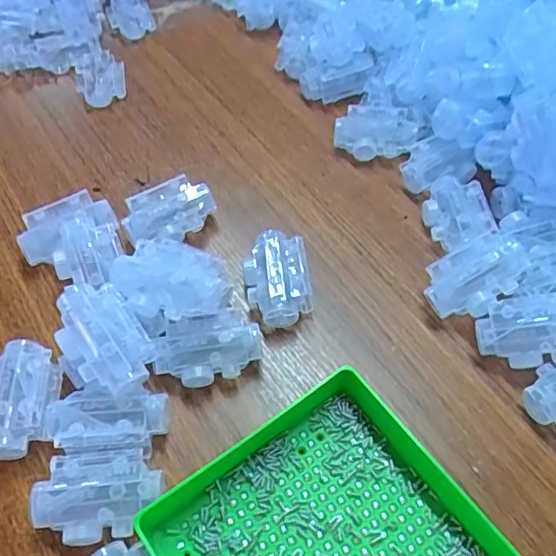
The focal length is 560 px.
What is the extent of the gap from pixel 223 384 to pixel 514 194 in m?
0.26

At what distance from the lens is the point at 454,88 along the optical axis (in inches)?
17.44

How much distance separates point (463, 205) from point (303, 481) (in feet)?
0.76

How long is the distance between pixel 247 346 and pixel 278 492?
0.297 feet

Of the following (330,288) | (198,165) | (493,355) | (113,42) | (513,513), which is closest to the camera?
(513,513)

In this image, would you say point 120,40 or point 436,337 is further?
point 120,40

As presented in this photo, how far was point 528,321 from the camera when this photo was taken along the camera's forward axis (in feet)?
1.18

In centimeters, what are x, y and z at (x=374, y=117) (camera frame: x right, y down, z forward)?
(8.2, -13.7, 48.1)

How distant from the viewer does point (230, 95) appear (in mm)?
533

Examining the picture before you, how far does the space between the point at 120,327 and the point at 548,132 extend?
0.32 metres

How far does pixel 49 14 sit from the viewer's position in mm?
567

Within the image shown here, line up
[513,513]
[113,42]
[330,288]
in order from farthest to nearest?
[113,42], [330,288], [513,513]

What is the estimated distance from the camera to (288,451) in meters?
0.33

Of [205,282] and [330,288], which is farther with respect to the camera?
[330,288]

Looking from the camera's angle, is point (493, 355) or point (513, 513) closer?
point (513, 513)

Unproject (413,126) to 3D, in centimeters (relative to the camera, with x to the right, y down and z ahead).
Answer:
(11.5, -12.9, 47.8)

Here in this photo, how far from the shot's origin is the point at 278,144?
493 mm

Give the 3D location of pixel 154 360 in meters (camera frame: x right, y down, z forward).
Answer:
(-0.078, 0.052, 0.354)

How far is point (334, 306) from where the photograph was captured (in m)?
0.41

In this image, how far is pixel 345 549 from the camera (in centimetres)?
30.5

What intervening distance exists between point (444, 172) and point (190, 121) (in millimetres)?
228

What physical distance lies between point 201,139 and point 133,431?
271mm

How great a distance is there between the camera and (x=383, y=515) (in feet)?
1.03
